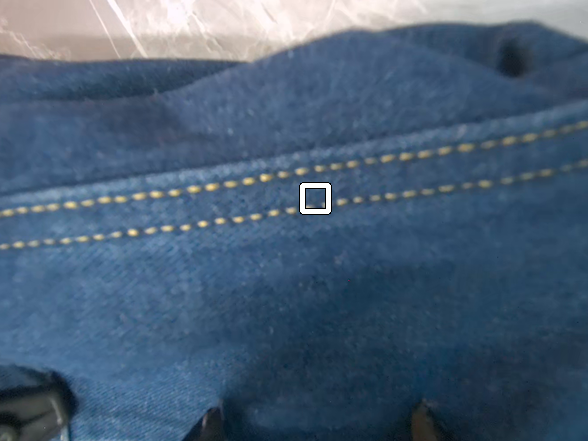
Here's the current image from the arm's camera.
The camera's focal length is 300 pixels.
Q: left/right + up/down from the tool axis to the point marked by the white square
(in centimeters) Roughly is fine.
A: Right: 0 cm, then up: 6 cm.
